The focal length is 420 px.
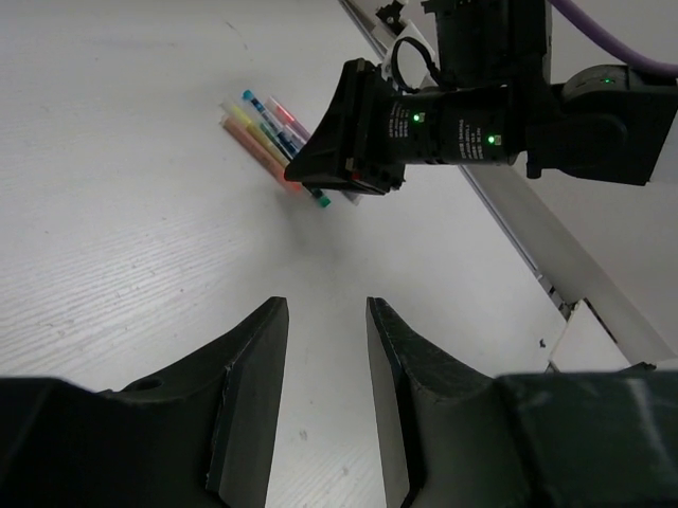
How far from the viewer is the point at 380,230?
48.7 centimetres

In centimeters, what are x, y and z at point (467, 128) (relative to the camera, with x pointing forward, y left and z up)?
(29.1, -8.8, 9.3)

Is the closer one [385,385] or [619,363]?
[385,385]

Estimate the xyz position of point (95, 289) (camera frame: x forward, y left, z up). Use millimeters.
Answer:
(287, 172, -21)

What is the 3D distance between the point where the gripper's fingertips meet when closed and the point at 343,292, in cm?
26.4

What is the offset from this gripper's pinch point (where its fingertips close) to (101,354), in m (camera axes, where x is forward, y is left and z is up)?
(0.123, 0.154, -0.046)

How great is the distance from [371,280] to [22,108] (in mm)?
333

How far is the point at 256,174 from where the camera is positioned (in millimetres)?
416

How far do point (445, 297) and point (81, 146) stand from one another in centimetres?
39.7

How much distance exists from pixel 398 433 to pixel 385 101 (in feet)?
1.027

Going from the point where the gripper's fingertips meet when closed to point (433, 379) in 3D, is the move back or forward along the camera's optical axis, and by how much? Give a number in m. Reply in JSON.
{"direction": "back", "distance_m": 0.075}

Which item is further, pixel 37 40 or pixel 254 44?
pixel 254 44

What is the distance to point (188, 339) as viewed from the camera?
1.011 ft

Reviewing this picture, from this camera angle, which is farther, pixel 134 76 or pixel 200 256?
pixel 134 76

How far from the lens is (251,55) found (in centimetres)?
49.6

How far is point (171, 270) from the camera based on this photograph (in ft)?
1.062

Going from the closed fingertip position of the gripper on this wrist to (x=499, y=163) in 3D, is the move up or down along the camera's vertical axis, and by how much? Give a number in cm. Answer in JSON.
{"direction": "up", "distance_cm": 8.6}

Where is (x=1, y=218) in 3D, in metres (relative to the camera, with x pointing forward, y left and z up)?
(0.274, 0.227, 0.028)

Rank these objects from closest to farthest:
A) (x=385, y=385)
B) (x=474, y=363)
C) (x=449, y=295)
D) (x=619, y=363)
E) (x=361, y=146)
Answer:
(x=385, y=385) → (x=361, y=146) → (x=474, y=363) → (x=449, y=295) → (x=619, y=363)

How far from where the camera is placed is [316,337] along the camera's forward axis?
14.64 inches

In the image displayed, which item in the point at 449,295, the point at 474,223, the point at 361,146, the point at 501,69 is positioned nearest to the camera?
the point at 501,69

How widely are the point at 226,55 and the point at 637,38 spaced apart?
1.762ft

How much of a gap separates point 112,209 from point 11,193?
6.3 cm

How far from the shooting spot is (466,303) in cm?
51.7

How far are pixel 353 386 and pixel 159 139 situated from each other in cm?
28.2

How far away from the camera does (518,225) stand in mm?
713

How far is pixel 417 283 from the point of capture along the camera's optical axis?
48.2 cm
